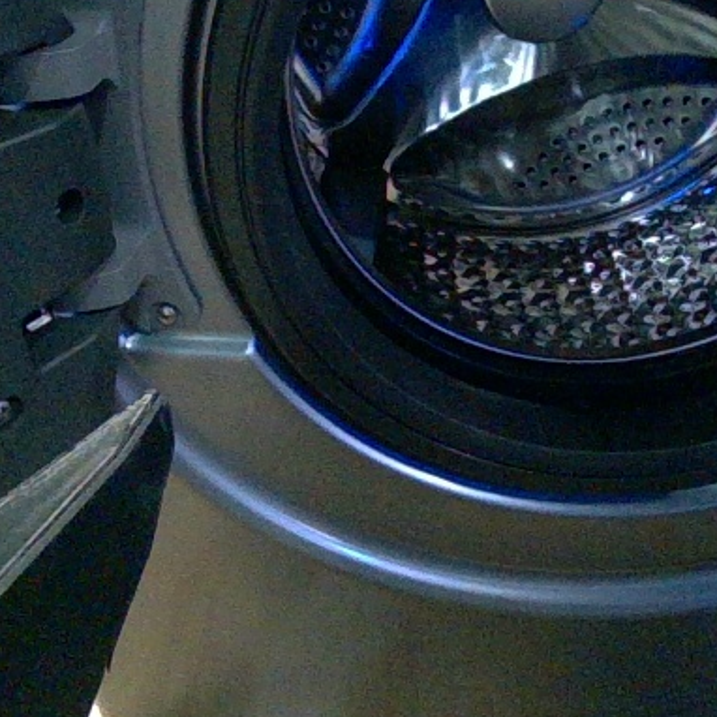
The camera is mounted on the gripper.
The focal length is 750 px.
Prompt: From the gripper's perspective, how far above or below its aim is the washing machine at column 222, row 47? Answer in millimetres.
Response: up: 5

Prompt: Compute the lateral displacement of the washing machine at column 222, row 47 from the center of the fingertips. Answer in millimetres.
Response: left: 74

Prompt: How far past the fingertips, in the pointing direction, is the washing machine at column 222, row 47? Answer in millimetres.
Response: 198

